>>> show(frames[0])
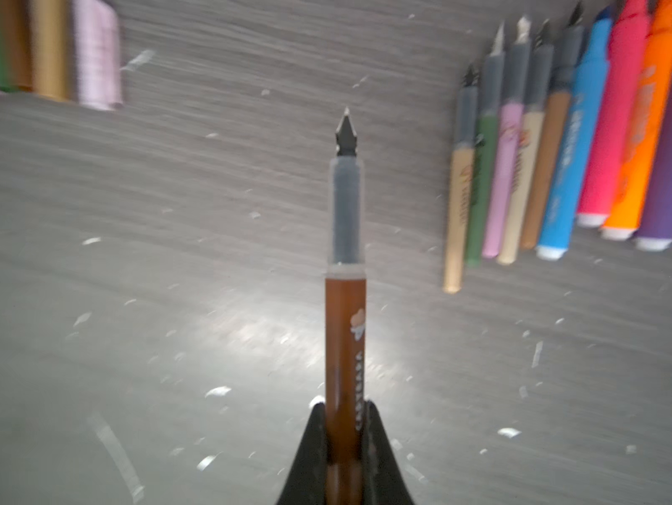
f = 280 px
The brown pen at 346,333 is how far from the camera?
About 7.4 cm
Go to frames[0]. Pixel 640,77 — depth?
About 13.9 cm
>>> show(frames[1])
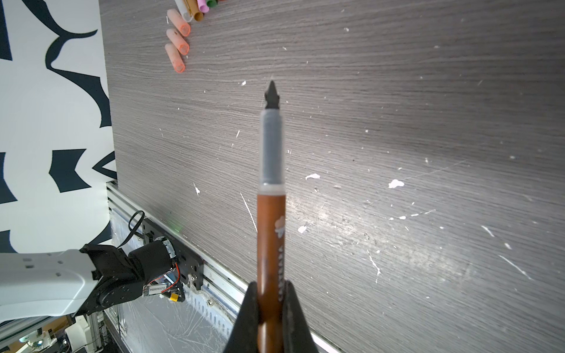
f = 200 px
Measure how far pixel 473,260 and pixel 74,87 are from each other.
About 72.5 cm
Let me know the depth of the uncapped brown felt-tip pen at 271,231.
About 7.4 cm
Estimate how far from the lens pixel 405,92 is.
About 16.3 cm
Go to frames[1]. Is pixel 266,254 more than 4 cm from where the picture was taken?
Yes
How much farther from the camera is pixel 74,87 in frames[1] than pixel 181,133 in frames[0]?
24.3 cm
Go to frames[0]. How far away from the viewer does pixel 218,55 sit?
About 17.8 cm
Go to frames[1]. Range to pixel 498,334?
About 15.8 cm
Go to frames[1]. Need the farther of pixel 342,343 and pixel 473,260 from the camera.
Pixel 342,343
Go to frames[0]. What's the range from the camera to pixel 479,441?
About 19.6 cm
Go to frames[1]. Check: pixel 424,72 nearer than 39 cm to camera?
Yes
